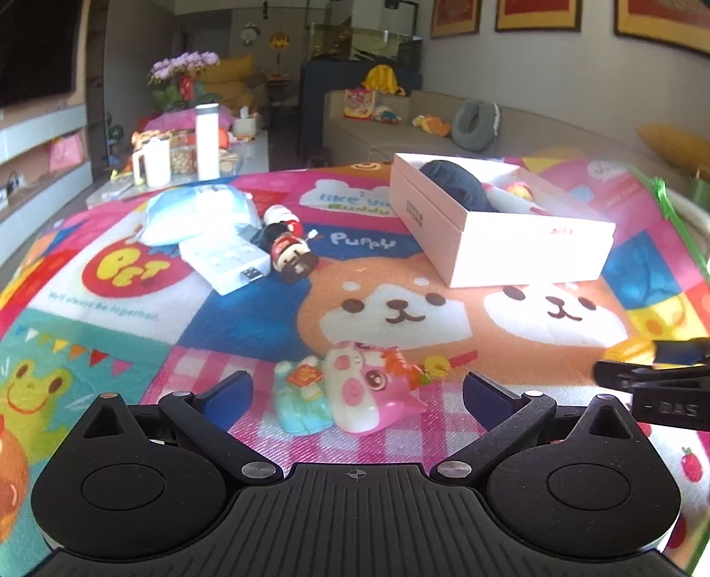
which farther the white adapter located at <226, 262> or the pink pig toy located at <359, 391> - the white adapter
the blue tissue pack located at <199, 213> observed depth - 11.0 in
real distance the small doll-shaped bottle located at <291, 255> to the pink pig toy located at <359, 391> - 5.7 in
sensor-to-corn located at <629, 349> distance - 8.6 in
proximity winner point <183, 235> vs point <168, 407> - point <168, 407>
